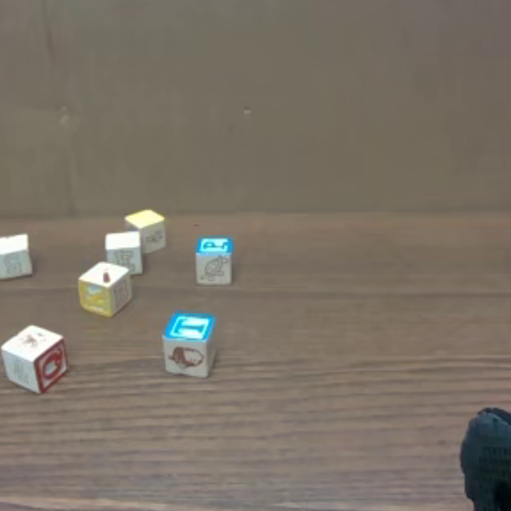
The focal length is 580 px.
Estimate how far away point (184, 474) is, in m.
0.318
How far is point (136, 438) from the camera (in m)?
0.343
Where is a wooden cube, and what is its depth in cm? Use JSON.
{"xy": [34, 353], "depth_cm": 37.7}
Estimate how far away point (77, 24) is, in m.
0.570
